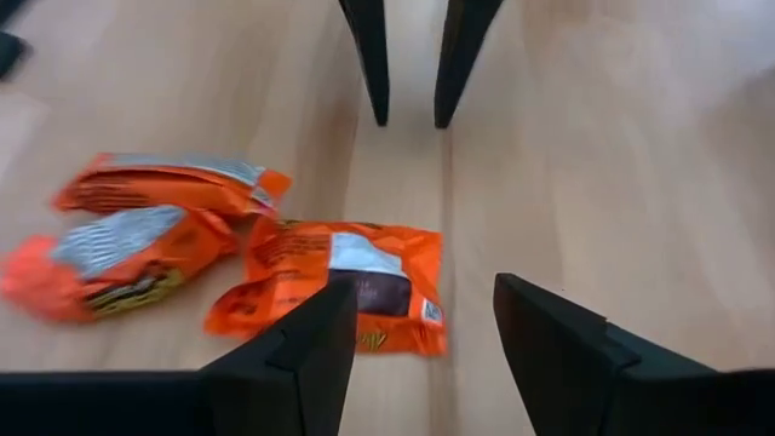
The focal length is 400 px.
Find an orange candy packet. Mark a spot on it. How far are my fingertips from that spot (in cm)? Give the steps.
Where the fingertips would meet: at (427, 287), depth ≈ 10.9 cm
Orange candy packet: at (79, 277), depth ≈ 12.9 cm
Ahead = object depth − fingertip depth = 12.9 − 10.9 = 2.0 cm
Right of the fingertips ≈ -11.3 cm
Down from the fingertips ≈ 0.0 cm
Distance = √(ahead² + right² + down²) = √(2.0² + (-11.3)² + 0.0²) = 11.5 cm
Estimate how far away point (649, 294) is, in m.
0.166
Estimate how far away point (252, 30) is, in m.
0.226
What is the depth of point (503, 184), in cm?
18.8
